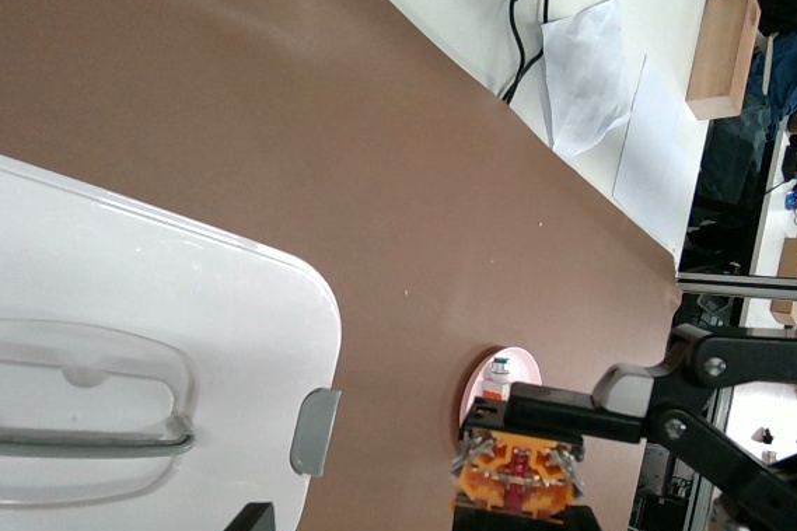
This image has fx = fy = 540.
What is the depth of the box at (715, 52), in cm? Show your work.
True size: about 11.6 cm
Endpoints: (697, 49), (749, 60)
Size in the image = sqrt((749 - 697)^2 + (60 - 49)^2) = 53 px
Depth = focal length * true size / size in the image = 540 * 11.6 / 53 = 118.2 cm
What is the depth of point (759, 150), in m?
1.996
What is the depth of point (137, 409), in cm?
30.3
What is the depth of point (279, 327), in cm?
36.0
